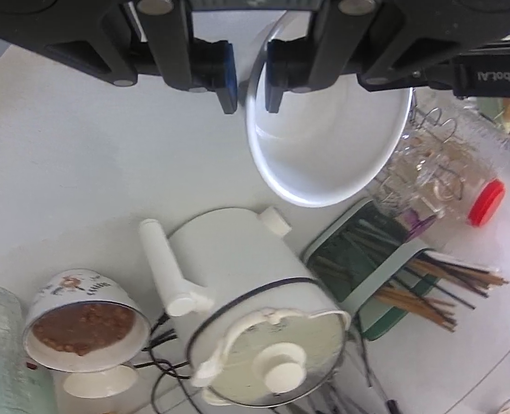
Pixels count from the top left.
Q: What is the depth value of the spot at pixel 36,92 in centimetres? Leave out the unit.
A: 23.0
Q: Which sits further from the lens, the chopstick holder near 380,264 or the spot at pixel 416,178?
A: chopstick holder near 380,264
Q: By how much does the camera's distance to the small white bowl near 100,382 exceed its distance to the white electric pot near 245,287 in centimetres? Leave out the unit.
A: 11.7
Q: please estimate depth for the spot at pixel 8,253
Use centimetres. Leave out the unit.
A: 30.2
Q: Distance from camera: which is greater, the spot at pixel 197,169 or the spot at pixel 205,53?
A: spot at pixel 197,169
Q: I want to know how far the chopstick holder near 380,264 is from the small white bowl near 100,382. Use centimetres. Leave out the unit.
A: 46.0
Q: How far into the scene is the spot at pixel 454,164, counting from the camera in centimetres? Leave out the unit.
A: 41.9
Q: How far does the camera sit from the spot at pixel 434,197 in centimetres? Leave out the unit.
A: 42.2
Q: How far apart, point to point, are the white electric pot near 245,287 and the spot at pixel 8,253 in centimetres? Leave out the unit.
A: 26.2
